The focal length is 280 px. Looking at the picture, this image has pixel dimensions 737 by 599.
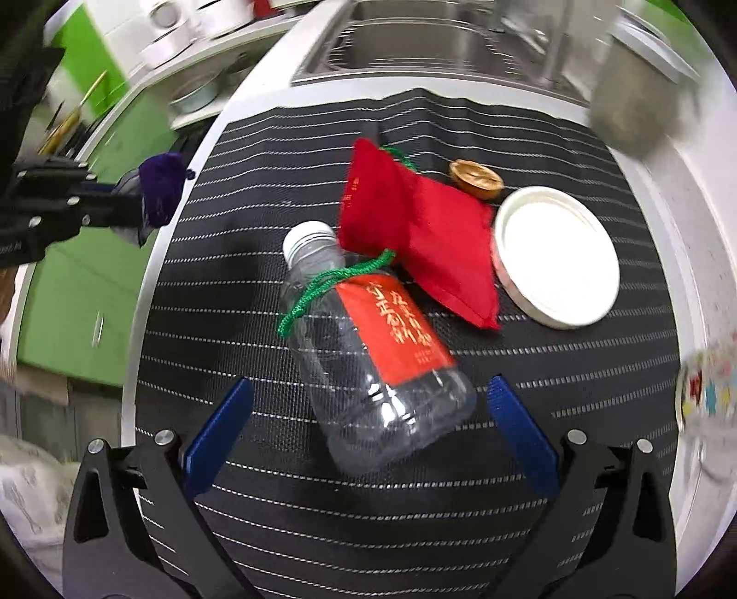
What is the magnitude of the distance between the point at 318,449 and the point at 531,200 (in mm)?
206

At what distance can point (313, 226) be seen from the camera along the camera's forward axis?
0.497 feet

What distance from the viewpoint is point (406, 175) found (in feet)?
0.492

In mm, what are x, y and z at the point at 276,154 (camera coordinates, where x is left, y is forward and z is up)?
(81, 217, 126)

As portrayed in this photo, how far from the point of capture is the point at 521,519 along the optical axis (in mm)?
111

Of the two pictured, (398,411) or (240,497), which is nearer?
(398,411)

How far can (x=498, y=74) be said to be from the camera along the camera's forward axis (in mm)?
305

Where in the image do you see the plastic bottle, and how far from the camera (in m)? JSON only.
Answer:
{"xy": [368, 350], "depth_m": 0.089}

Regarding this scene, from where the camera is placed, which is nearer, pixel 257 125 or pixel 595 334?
pixel 595 334

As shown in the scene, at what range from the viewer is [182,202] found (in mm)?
216

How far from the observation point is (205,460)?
0.216ft

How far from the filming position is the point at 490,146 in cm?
20.0

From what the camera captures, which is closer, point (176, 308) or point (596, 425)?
point (596, 425)

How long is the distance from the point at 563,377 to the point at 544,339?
0.027m

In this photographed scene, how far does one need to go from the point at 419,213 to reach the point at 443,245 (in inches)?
0.94

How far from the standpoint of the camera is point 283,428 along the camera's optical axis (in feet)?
0.476

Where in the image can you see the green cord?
(312, 291)

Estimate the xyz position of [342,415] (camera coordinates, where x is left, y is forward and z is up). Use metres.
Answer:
(0.009, 0.087, -0.038)

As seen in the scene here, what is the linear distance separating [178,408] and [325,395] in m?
0.139
